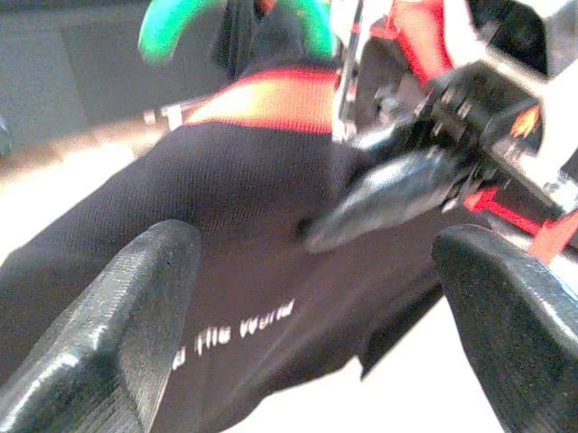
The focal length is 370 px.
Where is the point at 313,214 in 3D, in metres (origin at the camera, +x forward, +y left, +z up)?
(0.150, -0.009, 0.000)

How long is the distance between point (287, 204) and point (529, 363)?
89mm

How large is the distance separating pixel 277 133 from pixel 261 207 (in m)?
0.026

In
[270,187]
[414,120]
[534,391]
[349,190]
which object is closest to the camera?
[534,391]

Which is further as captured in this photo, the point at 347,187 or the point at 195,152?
the point at 347,187

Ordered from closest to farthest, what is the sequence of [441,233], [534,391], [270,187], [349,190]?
[534,391] < [441,233] < [270,187] < [349,190]

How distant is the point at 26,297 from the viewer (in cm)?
11.2

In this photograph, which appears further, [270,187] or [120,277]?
[270,187]

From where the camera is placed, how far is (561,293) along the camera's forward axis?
0.063m

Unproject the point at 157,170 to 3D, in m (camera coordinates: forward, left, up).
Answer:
(0.116, 0.043, 0.014)

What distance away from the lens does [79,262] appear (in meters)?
0.110

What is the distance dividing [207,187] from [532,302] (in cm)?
9.1

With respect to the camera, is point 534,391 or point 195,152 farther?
point 195,152

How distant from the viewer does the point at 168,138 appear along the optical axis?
12.3 cm

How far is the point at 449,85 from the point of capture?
0.563ft

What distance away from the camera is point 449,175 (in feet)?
0.550

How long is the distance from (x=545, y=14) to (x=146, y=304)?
0.155m

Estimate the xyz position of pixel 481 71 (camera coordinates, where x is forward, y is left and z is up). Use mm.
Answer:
(171, -89, 67)

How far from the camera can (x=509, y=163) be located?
0.516ft

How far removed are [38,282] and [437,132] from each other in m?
0.179

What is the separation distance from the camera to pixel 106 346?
2.17 inches

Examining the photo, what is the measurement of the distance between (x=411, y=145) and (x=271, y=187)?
9.8 centimetres

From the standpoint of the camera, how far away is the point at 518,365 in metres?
0.066
